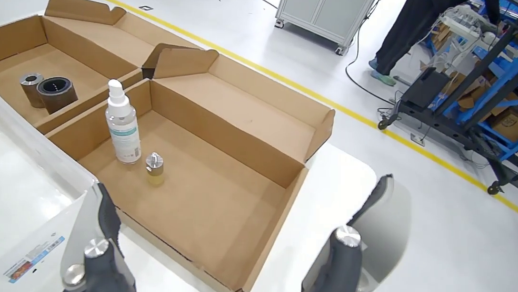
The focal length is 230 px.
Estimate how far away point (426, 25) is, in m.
1.762
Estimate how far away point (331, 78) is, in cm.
203.9
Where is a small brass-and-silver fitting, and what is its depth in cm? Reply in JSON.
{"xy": [154, 168], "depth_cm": 33.3}
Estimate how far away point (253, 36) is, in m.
2.261
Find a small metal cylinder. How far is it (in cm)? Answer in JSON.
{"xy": [29, 89], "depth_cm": 37.8}
